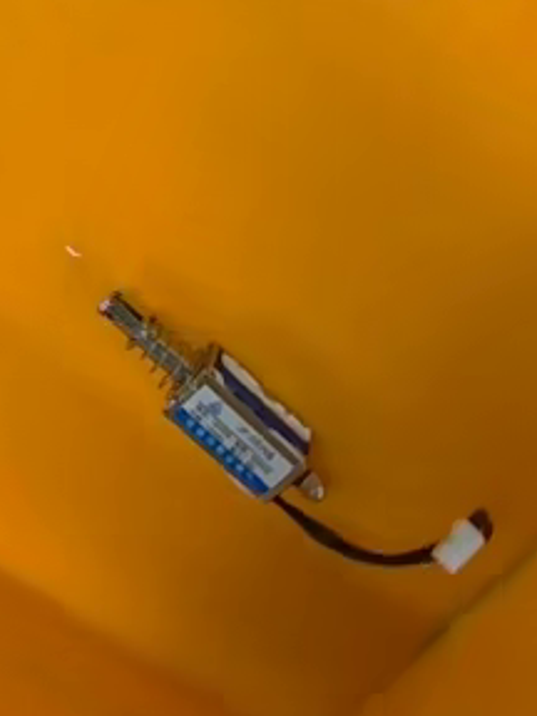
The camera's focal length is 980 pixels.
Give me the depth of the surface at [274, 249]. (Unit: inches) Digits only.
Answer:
7.7
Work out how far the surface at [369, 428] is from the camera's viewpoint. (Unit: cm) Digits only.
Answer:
21.3
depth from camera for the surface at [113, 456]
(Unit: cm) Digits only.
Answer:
21.7
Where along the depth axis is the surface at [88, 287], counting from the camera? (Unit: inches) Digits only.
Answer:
7.9
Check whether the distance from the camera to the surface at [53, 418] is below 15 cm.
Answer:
no
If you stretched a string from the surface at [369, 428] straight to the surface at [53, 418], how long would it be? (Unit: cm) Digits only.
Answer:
6.8
